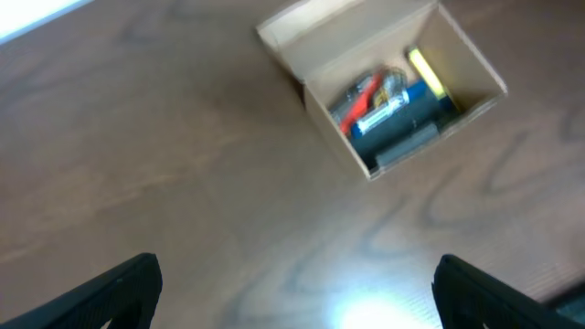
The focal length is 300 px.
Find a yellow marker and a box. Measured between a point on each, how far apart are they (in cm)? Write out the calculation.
Yellow marker: pixel (415, 56), depth ~ 42.8 cm
Box: pixel (332, 37), depth ~ 39.8 cm
Gap in the image plane ~ 12.5 cm
Depth gap = 42.8 - 39.8 = 3.0 cm
Total distance = sqrt(gap in the image plane**2 + depth gap**2) = sqrt(12.5**2 + 3.0**2) = 12.9 cm
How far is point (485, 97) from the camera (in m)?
0.355
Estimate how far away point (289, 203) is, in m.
0.425
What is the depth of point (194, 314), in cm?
40.7
